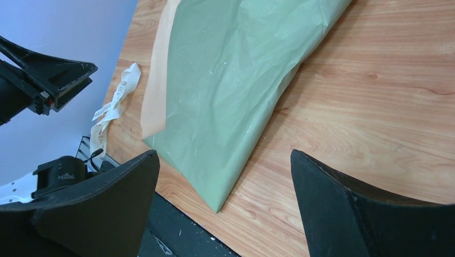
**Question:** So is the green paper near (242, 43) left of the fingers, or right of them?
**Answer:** Right

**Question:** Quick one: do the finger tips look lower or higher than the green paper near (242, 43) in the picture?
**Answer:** Lower

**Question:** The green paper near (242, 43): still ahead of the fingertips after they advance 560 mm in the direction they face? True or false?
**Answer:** False

